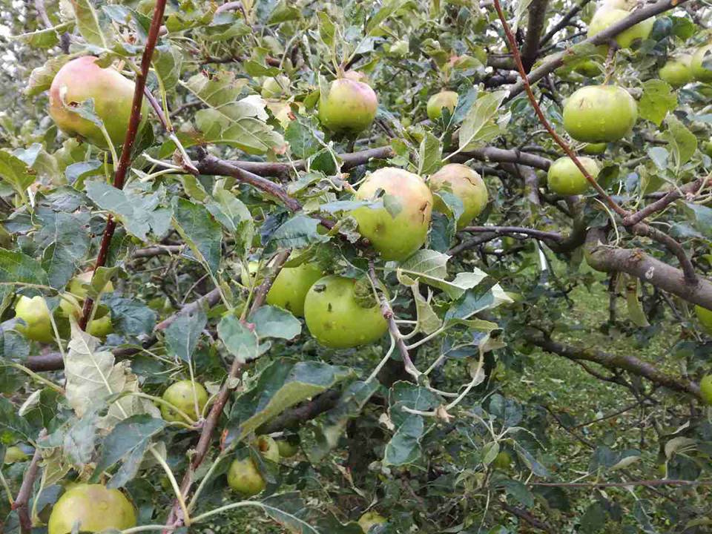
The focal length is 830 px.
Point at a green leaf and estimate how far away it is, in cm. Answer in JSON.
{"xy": [282, 392], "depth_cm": 56.6}
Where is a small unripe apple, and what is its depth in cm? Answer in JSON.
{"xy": [102, 96], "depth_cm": 67.8}
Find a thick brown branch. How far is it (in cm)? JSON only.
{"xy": [618, 364], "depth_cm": 129.5}
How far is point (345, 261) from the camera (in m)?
0.664
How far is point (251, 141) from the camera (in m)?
0.724
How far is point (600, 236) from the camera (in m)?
1.010
